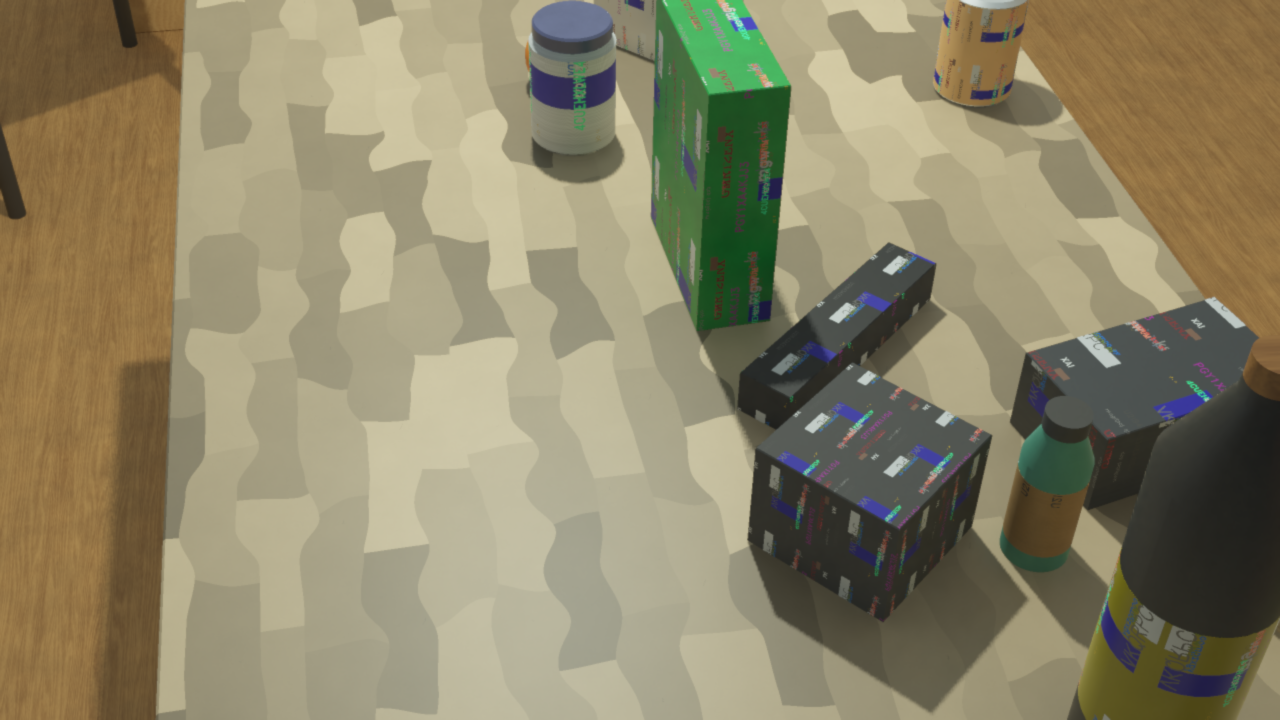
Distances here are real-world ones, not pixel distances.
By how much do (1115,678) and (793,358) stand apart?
1.202ft

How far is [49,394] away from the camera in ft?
7.289

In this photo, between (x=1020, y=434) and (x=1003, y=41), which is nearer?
(x=1020, y=434)

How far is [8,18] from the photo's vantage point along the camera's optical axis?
9.864 feet

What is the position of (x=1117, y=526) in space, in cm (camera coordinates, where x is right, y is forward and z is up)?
(32.9, 109.8, -11.5)

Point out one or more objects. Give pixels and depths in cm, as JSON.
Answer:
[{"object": "jar", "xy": [572, 78], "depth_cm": 137.0}, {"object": "bottle", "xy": [1049, 487], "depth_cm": 101.4}]

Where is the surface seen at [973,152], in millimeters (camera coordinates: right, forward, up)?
(302, 1445, 188)

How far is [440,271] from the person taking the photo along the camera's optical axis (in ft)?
4.266

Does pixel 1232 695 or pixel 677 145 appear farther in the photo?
pixel 677 145

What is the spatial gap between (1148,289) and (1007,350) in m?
0.151

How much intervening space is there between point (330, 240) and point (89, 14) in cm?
194.8

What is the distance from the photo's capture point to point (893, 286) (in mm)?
1234

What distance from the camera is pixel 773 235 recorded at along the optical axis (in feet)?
3.943

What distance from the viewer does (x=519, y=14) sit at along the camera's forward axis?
1622mm

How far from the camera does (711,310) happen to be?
123.7 centimetres

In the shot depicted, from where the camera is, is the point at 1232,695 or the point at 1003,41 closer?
the point at 1232,695

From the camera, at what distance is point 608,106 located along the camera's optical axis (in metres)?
1.409

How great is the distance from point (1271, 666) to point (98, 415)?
164.9 centimetres
